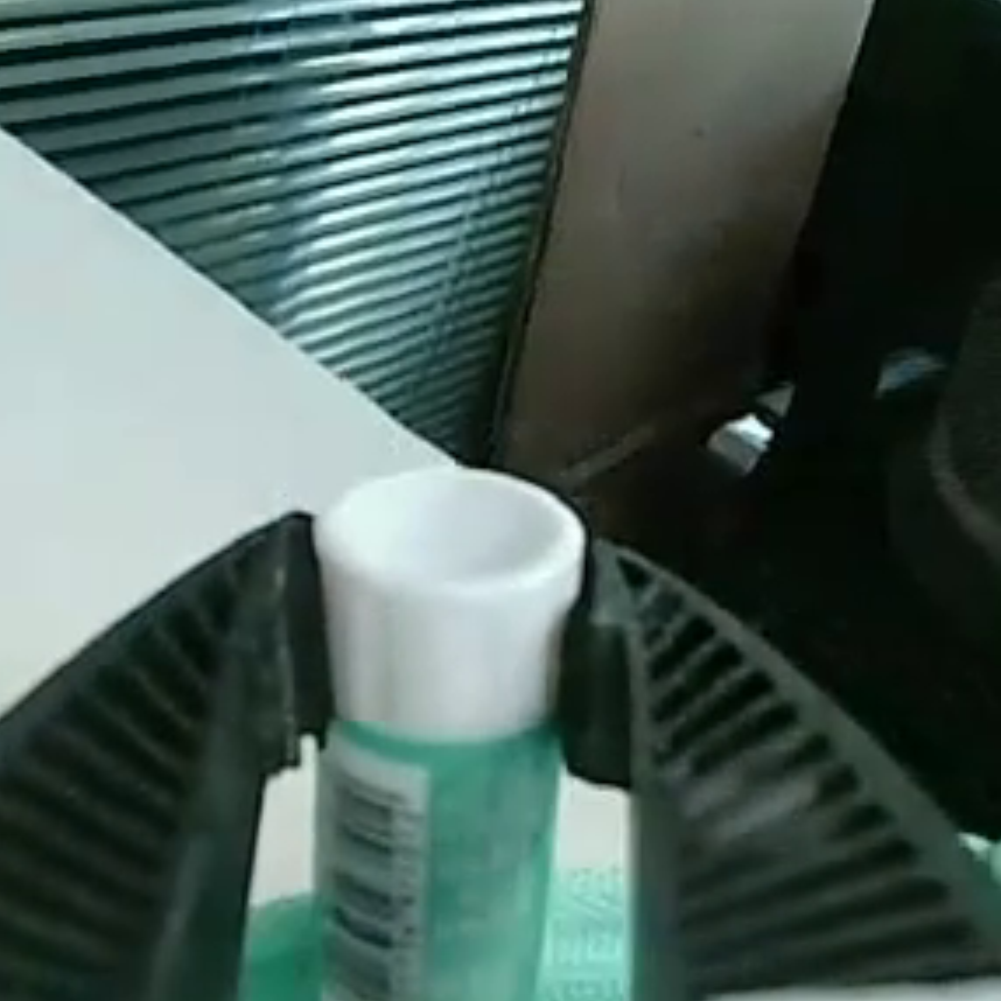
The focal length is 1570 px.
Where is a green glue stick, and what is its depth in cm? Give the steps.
Position in the image: (421, 768)
Edges: (316, 818), (554, 820)
Apparent span = √((554 − 316)² + (820 − 818)²) = 238 px
Physical span ≈ 2.0 cm
Depth = focal length × physical span ÷ apparent span = 1570 × 2.0 ÷ 238 = 13.2 cm
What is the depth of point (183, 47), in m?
0.918
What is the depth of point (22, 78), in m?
0.844
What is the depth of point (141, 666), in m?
0.113
